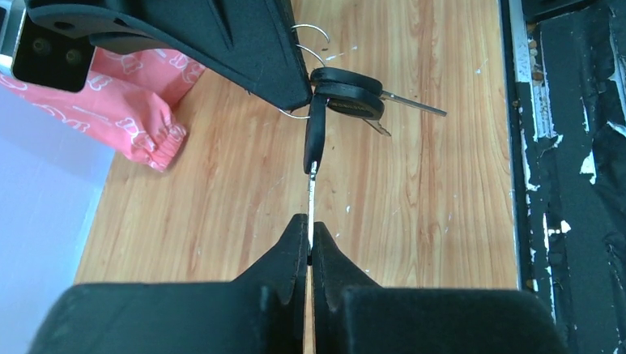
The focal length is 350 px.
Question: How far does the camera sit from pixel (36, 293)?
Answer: 59.6 centimeters

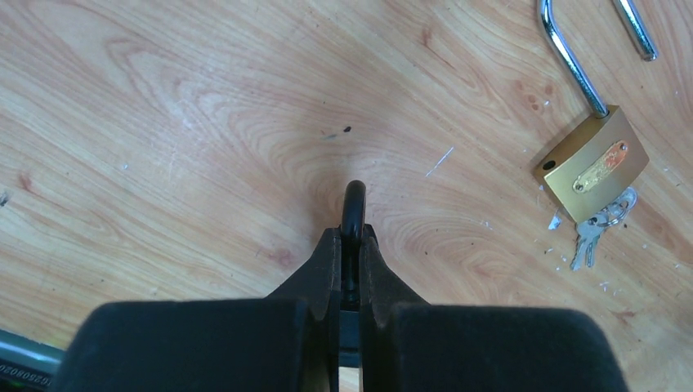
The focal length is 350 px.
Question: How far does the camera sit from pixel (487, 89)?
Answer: 19.0 centimeters

